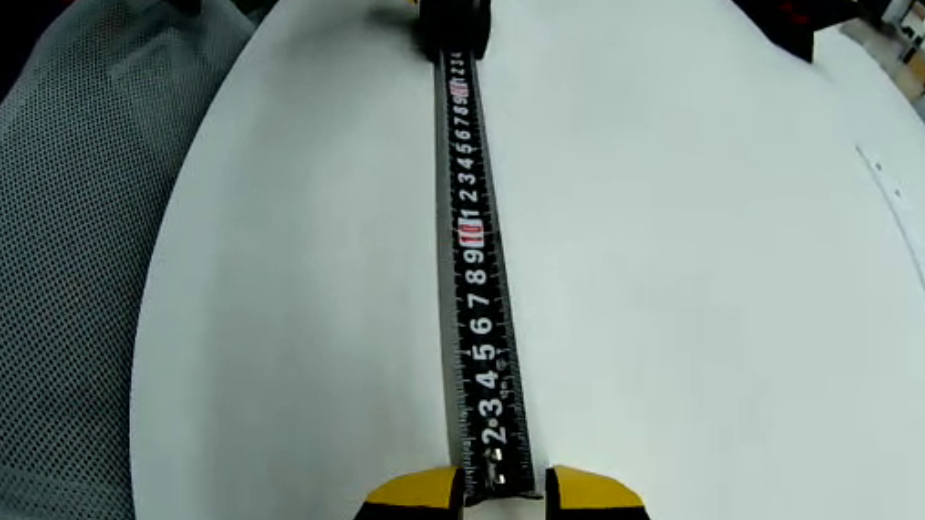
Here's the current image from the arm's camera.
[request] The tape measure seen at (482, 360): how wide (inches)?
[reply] 1.0 in
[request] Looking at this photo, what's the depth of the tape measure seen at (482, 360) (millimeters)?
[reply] 139 mm
